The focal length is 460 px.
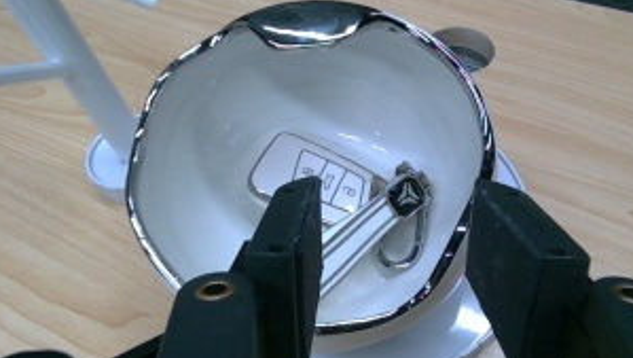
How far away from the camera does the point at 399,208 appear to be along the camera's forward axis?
199 mm

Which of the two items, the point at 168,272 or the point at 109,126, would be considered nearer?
the point at 168,272

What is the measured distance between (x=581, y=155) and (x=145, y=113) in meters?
0.228

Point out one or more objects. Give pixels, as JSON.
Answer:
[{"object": "key fob", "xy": [320, 174]}]

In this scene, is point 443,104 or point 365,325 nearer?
point 365,325

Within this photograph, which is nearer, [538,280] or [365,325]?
[538,280]

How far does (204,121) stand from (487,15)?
240mm

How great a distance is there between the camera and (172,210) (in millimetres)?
186

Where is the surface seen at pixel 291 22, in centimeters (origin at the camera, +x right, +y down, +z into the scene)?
(-0.8, -5.4, 16.3)

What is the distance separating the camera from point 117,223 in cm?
27.2

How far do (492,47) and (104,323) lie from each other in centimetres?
29.1

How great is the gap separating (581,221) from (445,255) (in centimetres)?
13.2

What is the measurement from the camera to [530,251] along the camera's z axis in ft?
0.235

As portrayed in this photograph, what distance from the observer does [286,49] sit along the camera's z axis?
15.9cm

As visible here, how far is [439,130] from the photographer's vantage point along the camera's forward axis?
0.190m

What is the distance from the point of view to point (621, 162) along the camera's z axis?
0.245 m

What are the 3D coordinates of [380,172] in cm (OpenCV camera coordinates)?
(3.0, -0.3, 21.6)

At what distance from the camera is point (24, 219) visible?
28.4 cm
